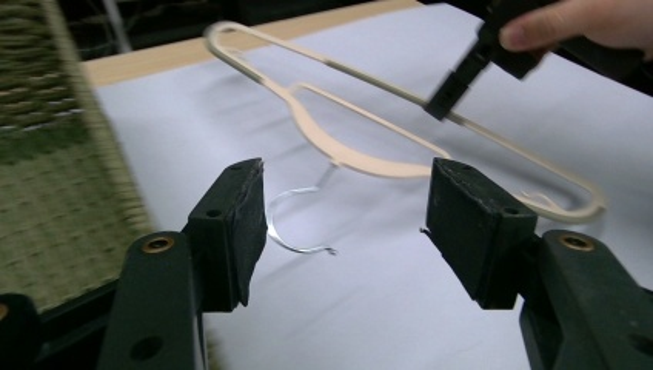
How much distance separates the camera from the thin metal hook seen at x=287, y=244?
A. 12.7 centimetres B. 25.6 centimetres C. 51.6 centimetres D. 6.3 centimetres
B. 25.6 centimetres

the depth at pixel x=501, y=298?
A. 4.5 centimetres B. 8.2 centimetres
B. 8.2 centimetres

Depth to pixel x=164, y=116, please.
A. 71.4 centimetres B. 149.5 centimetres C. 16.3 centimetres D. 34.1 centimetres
D. 34.1 centimetres

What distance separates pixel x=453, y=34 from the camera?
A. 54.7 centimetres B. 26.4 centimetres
A. 54.7 centimetres

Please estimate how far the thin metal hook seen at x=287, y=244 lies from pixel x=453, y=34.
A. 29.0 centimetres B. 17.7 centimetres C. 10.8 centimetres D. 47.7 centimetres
D. 47.7 centimetres

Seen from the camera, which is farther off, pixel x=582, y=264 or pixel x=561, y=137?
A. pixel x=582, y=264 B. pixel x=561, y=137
B. pixel x=561, y=137

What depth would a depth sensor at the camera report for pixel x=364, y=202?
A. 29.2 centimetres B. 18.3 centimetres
A. 29.2 centimetres

